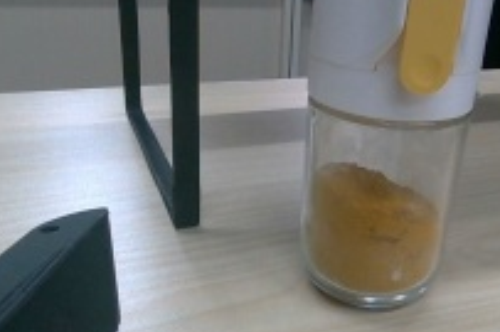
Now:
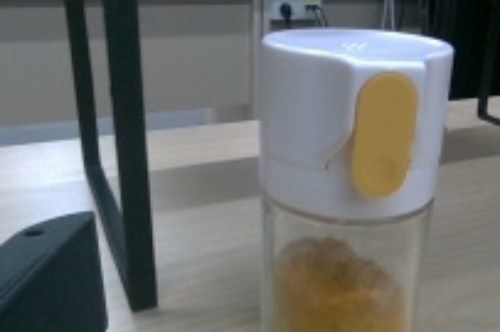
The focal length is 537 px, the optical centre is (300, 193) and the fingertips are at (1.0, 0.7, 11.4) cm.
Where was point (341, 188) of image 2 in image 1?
[388, 88]
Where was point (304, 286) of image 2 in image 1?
[345, 189]
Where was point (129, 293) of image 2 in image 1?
[172, 212]
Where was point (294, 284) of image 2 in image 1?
[335, 187]
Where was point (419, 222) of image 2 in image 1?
[458, 133]
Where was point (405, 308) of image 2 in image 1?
[439, 217]
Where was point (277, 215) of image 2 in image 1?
[322, 120]
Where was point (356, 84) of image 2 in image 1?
out of view
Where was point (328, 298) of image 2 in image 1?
[367, 202]
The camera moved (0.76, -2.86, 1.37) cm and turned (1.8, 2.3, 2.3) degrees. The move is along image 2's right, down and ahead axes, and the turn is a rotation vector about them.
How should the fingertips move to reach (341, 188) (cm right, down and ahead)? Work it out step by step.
Same point in image 1: (388, 88)
Lens distortion: small
Corrected for the turn = (388, 88) rotated by (-1.8, -2.3, -2.3) degrees = (362, 103)
Parallax in y = 103 − 188 = -85 px
Pixels from centre = 103 − 193 = -90 px
Depth = (focal length × move down − pixels from centre × move ahead) ÷ parallax = (537 × (-2.86) − (-90) × 1.37) ÷ (-85) = (-1535.82 − (-123.3)) ÷ (-85) = -1412.52 ÷ (-85) = 16.6 cm
Right of the camera = (x − centre x) × depth ÷ focal length = (341 − 300) × 16.6 ÷ 537 = 1.3 cm
Down from the camera = (y − centre y) × depth ÷ focal length = (188 − 193) × 16.6 ÷ 537 = -0.2 cm
From the fingertips = (right, down, depth) − fingertips = (1.3, -0.2, 16.6) − (1.0, 0.7, 11.4) = (0.3, -0.9, 5.2) cm
If I closed now, would that point be between the fingertips? no
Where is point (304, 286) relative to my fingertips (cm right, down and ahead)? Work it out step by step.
Same point in image 1: (345, 189)
Lens distortion: small
Corrected for the turn = (345, 189) rotated by (-1.8, -2.3, -2.3) degrees = (324, 204)
Parallax in y = 204 − 286 = -82 px
Pixels from centre = 204 − 193 = 11 px
Depth = (focal length × move down − pixels from centre × move ahead) ÷ parallax = (537 × (-2.86) − 11 × 1.37) ÷ (-82) = (-1535.82 − 15.07) ÷ (-82) = -1550.89 ÷ (-82) = 18.9 cm
Right of the camera = (x − centre x) × depth ÷ focal length = (304 − 300) × 18.9 ÷ 537 = 0.1 cm
Down from the camera = (y − centre y) × depth ÷ focal length = (286 − 193) × 18.9 ÷ 537 = 3.3 cm
From the fingertips = (right, down, depth) − fingertips = (0.1, 3.3, 18.9) − (1.0, 0.7, 11.4) = (-0.9, 2.6, 7.5) cm
If I closed now, would that point be between the fingertips? no
